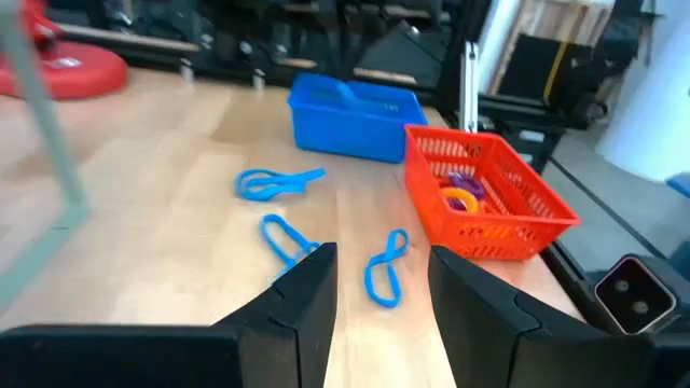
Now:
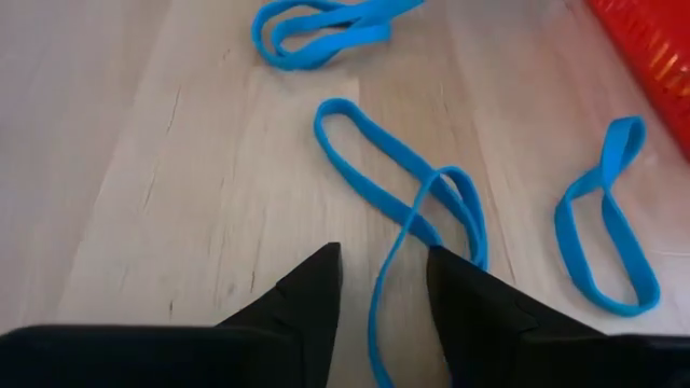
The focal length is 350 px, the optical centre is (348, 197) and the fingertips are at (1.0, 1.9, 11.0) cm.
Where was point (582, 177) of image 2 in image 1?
[378, 255]
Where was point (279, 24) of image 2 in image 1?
[249, 179]
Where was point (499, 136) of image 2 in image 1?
[348, 237]
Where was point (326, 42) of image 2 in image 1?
[271, 189]
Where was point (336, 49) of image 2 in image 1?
[277, 192]
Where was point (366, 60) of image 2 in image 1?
[290, 201]
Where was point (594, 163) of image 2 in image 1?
[385, 253]
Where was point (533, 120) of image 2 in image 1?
[362, 234]
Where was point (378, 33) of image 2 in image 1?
[298, 188]
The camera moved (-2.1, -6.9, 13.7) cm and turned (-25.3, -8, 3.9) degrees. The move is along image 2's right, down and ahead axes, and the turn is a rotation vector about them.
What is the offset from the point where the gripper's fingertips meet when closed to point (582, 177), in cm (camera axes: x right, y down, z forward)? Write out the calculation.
In image 1: (378, 255)
Lens distortion: small
Without the rotation = (378, 255) rotated by (25.3, 8, -3.9) degrees = (429, 93)
Parallax in x = 429 - 582 = -153 px
Pixels from centre = 429 - 348 = 81 px
Depth = (focal length * move right - pixels from centre * move ahead) / parallax = (350 * (-2.1) - 81 * 13.7) / (-153) = (-735 - 1109.7) / (-153) = -1844.7 / (-153) = 12.1 cm
Right of the camera = (x - centre x) * depth / focal length = (582 - 348) * 12.1 / 350 = 8.1 cm
Down from the camera = (y - centre y) * depth / focal length = (177 - 197) * 12.1 / 350 = -0.7 cm
From the fingertips = (right, down, depth) - fingertips = (8.1, -0.7, 12.1) - (1.0, 1.9, 11.0) = (7.1, -2.6, 1.1) cm
Between the fingers? no
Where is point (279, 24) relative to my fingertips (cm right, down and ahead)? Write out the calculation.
In image 1: (249, 179)
Lens distortion: small
Without the rotation = (249, 179) rotated by (25.3, 8, -3.9) degrees = (285, 19)
Parallax in x = 285 - 279 = 6 px, too small to triangulate
Estimated depth ~ 15.0 cm
Right of the camera = (x - centre x) * depth / focal length = (279 - 348) * 15.0 / 350 = -3.0 cm
Down from the camera = (y - centre y) * depth / focal length = (24 - 197) * 15.0 / 350 = -7.4 cm
From the fingertips = (right, down, depth) - fingertips = (-3.0, -7.4, 15.0) - (1.0, 1.9, 11.0) = (-4.0, -9.3, 4.0) cm
Between the fingers? no
